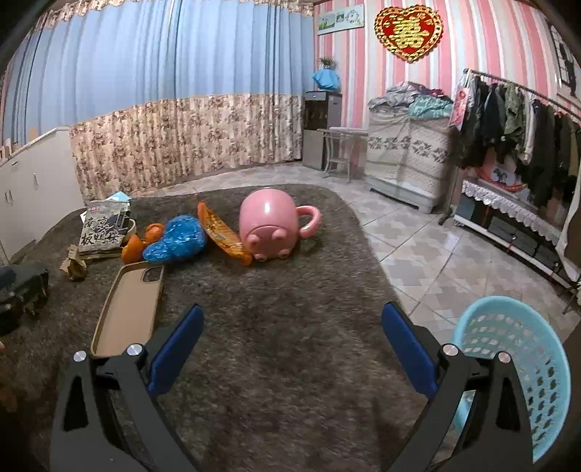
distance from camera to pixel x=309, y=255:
278 millimetres
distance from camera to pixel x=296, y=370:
153 millimetres
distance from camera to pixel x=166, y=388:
59 millimetres
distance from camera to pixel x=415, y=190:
1671 millimetres
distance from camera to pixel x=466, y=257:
1135 millimetres
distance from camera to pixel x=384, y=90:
1922 millimetres
